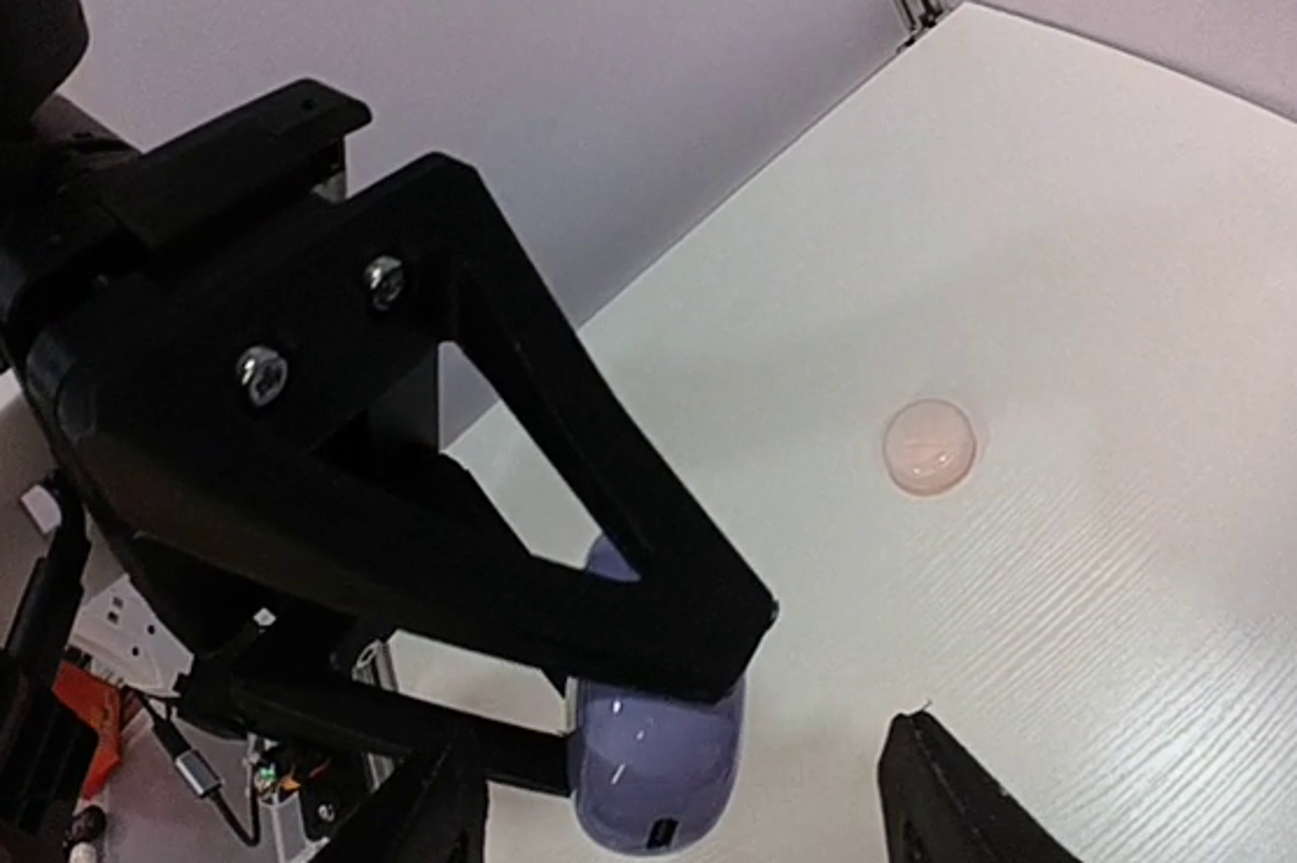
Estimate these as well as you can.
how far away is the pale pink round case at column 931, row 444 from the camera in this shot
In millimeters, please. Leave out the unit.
394

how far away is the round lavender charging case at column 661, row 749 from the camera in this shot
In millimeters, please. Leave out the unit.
86

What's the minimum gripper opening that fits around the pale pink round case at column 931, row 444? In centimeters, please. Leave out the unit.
4.9

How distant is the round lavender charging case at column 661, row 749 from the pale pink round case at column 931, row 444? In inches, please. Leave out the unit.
13.2

